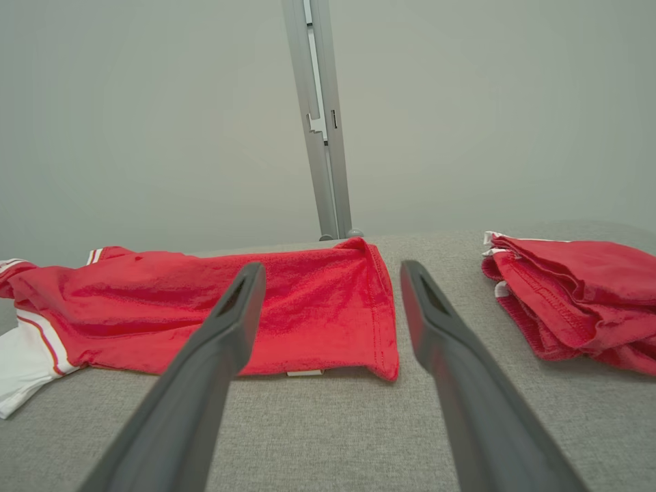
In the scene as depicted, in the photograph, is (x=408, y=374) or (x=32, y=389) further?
(x=32, y=389)

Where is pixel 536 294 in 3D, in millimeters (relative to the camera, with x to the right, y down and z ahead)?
(148, 35, 241)

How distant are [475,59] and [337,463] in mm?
673

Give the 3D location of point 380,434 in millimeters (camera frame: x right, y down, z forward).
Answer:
(33, 117, 210)

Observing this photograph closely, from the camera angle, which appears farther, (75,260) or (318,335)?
(75,260)

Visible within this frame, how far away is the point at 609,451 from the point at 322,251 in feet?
0.784

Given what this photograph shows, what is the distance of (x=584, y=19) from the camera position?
1.844 ft

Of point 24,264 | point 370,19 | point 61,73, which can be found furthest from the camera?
point 61,73

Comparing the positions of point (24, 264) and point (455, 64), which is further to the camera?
point (455, 64)

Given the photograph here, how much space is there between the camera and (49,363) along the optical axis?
298 mm

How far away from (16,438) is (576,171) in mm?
908

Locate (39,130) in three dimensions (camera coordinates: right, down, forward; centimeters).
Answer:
(-65.2, -26.0, 72.1)

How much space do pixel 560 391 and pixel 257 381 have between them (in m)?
0.209

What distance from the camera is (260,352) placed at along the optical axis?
27.1 centimetres

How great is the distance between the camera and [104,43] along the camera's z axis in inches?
24.81

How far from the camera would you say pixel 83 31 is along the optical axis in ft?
2.039

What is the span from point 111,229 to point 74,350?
62.6 centimetres

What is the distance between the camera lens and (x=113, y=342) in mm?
302

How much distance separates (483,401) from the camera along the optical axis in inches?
2.51

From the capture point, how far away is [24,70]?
2.172 ft

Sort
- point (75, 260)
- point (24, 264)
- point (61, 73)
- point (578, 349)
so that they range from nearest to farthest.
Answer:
point (578, 349) < point (24, 264) < point (61, 73) < point (75, 260)

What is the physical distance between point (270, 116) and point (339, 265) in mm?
470

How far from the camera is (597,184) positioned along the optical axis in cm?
68.6
